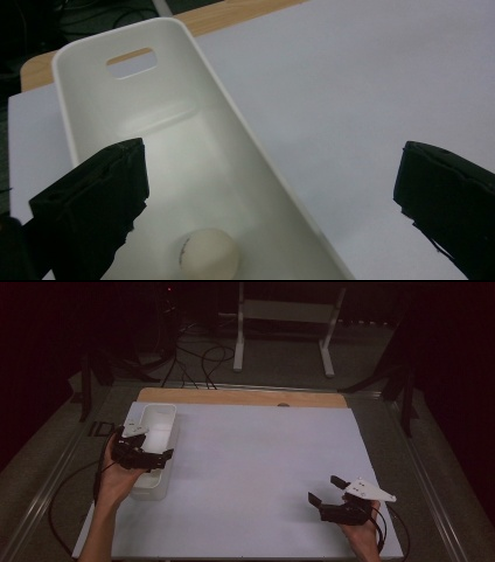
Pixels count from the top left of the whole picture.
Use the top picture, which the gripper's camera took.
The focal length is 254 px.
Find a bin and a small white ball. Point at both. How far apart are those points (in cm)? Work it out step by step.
Bin: pixel (174, 117), depth ≈ 26.2 cm
Small white ball: pixel (208, 254), depth ≈ 16.5 cm
Gap in the image plane ≈ 11.1 cm
Depth gap = 26.2 − 16.5 = 9.7 cm
Straight-line distance = √(gap in the image plane² + depth gap²) = √(11.1² + 9.7²) = 14.7 cm
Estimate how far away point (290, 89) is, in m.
0.283
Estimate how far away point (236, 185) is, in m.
0.221
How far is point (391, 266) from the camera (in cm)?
18.7
